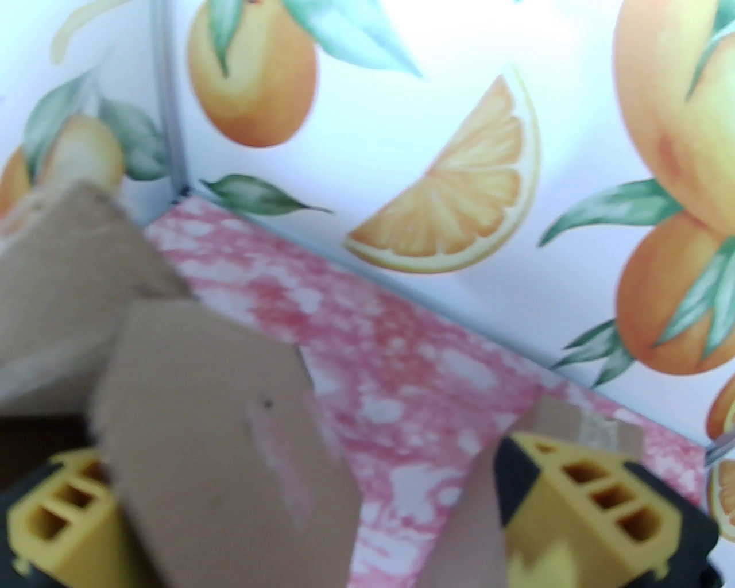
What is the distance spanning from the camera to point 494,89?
336 millimetres

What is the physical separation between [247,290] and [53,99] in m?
0.45

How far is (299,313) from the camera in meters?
0.52

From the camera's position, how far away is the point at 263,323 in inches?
19.81

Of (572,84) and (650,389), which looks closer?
(572,84)

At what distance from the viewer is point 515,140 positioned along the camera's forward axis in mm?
357

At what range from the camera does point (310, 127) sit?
19.49 inches

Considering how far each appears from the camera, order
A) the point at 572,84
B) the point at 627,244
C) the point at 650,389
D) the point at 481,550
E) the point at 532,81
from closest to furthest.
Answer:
the point at 481,550 < the point at 572,84 < the point at 532,81 < the point at 627,244 < the point at 650,389

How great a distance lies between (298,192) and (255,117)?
0.14 m

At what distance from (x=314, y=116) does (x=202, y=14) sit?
0.27 m

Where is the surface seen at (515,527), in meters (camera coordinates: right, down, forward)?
(0.043, 0.063, 0.072)

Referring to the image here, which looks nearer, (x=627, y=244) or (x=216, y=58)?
(x=627, y=244)

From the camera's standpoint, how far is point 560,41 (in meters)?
0.26

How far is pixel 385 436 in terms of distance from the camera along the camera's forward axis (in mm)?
408

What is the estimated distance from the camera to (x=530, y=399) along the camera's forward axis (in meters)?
0.45

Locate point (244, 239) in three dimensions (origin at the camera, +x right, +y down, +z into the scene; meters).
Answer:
(-0.164, -0.062, 0.616)

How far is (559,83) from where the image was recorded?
29.2cm

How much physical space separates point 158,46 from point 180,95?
11.2 centimetres

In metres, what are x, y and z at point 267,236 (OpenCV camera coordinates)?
(-0.127, -0.066, 0.624)

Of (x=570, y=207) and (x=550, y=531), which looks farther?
(x=570, y=207)

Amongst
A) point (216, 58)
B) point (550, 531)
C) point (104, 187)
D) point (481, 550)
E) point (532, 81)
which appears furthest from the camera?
point (104, 187)

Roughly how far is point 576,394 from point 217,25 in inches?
29.97

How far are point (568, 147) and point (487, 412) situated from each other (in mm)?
327
